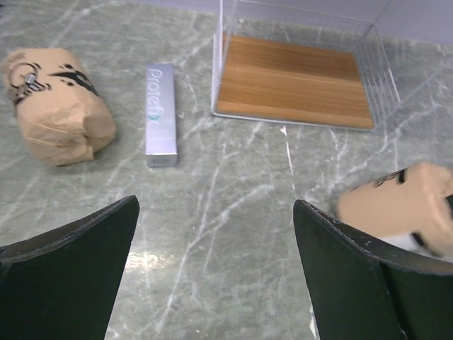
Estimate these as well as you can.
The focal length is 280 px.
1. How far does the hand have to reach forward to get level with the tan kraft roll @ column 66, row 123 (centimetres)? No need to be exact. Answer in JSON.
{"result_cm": 16}
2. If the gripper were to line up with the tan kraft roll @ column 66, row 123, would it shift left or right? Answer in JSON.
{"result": "left"}
